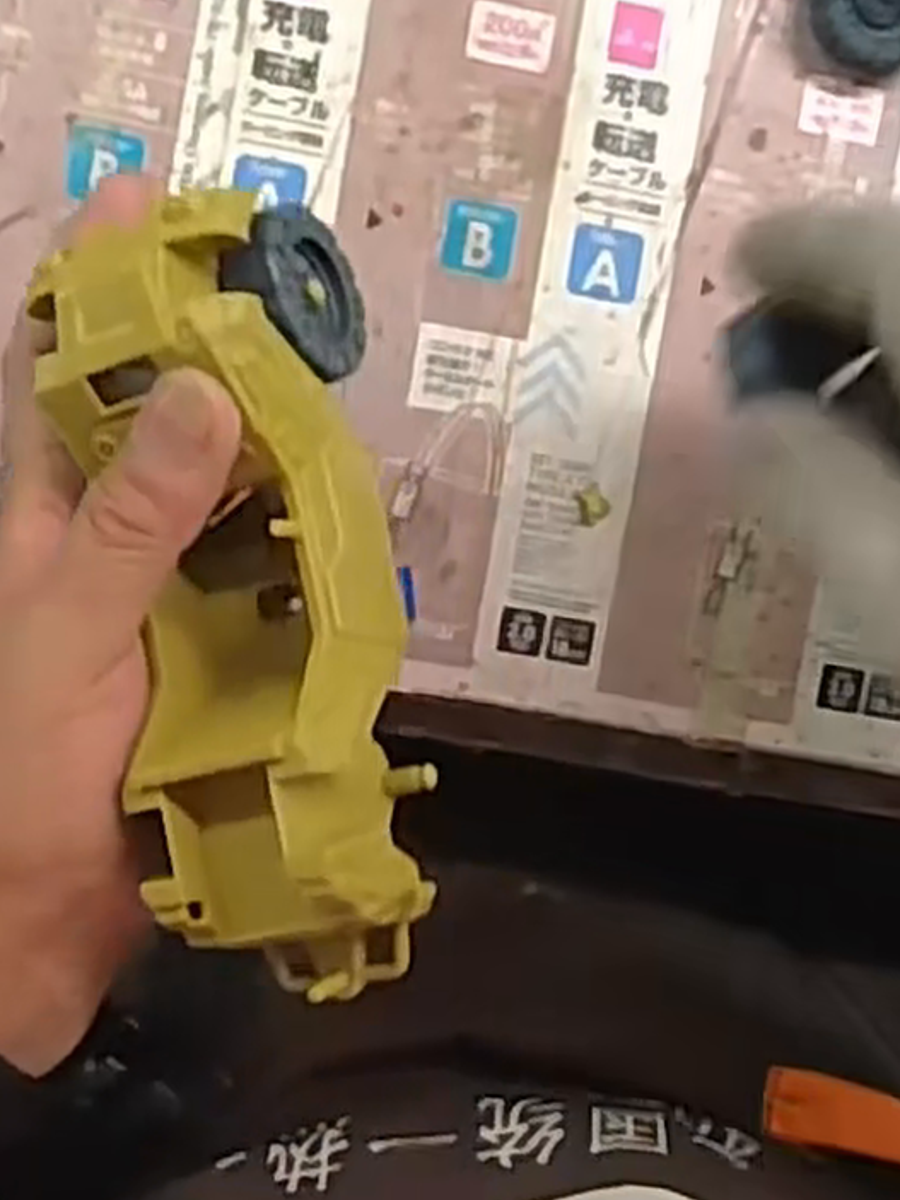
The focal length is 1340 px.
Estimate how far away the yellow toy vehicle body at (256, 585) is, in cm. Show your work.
Edges: (189, 188), (312, 1004)
Actual size ≈ 18.2 cm
Apparent size = √((312 − 189)² + (1004 − 188)²) = 825 px
Distance = focal length × actual size / apparent size = 1340 × 18.2 / 825 = 29.6 cm
